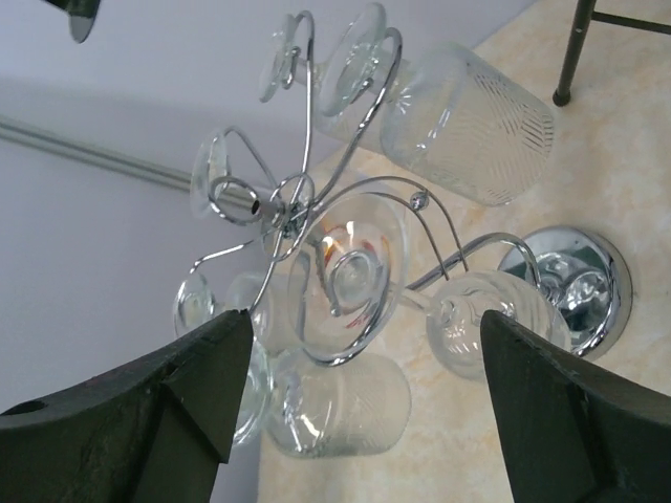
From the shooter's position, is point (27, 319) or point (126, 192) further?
point (126, 192)

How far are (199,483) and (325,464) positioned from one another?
66.6 cm

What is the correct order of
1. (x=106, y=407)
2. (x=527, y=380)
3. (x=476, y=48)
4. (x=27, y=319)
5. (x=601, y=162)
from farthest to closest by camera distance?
1. (x=27, y=319)
2. (x=476, y=48)
3. (x=601, y=162)
4. (x=527, y=380)
5. (x=106, y=407)

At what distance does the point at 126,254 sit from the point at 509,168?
2.766ft

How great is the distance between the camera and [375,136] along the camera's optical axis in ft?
0.73

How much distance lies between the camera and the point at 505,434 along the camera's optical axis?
0.12m

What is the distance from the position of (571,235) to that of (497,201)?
23.6 cm

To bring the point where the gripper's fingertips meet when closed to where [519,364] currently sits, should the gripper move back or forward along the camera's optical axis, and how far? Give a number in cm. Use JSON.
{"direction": "back", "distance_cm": 4.3}

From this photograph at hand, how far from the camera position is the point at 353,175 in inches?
32.67

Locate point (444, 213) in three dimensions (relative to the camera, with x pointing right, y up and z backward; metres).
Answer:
(0.145, 0.051, -0.595)

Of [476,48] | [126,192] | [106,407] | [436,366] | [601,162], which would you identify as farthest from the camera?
[126,192]

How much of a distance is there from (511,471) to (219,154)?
0.29 m

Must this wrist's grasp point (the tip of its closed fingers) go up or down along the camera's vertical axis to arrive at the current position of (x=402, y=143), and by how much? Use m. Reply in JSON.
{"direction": "up", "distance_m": 0.075}

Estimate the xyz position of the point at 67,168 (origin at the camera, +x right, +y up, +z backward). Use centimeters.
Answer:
(-50.2, 15.7, -89.4)

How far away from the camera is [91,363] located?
830 millimetres

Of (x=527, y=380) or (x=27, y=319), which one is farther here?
(x=27, y=319)

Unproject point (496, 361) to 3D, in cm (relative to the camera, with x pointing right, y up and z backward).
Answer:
(4.6, -3.1, -12.6)

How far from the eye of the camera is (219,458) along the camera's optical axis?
12.0 centimetres

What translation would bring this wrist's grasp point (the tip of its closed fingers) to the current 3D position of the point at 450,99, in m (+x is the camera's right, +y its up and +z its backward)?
(0.046, 0.094, -0.064)

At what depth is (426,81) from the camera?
0.705ft

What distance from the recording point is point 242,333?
14.0cm

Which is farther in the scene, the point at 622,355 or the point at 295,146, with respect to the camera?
the point at 295,146

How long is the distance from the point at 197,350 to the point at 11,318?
841 millimetres

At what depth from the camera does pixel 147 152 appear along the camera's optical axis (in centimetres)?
93.8

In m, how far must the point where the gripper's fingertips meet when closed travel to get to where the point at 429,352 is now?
0.47

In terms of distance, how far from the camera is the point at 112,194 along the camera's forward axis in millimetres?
930

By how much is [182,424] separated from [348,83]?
0.551 feet
